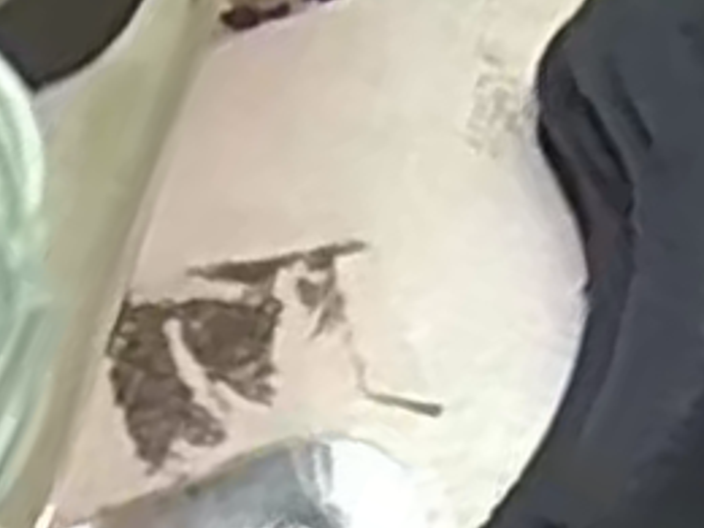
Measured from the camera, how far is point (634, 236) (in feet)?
1.011

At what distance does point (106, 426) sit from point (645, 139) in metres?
0.103

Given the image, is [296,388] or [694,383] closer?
[694,383]

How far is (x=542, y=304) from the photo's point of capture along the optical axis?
0.326 metres

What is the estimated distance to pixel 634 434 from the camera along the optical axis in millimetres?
292

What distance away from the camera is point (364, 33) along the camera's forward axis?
35.7cm

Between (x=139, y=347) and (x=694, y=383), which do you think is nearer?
(x=694, y=383)

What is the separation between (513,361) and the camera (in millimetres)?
322

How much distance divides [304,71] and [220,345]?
0.187ft

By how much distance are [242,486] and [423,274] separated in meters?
0.049

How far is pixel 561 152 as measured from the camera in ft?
1.082

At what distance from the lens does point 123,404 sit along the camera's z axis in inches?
12.78

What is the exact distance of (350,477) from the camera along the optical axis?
0.317 metres

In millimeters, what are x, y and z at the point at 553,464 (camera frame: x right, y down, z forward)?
(32, 32, 299)

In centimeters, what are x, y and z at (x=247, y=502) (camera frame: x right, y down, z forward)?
(-1.7, 4.0, 31.7)

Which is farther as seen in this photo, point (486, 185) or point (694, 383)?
point (486, 185)

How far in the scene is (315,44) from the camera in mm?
356

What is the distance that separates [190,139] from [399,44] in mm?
43

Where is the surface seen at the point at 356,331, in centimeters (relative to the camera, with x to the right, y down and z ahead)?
(0.1, 1.2, 32.9)

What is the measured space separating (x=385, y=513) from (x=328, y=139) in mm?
73

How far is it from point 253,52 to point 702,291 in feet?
0.332
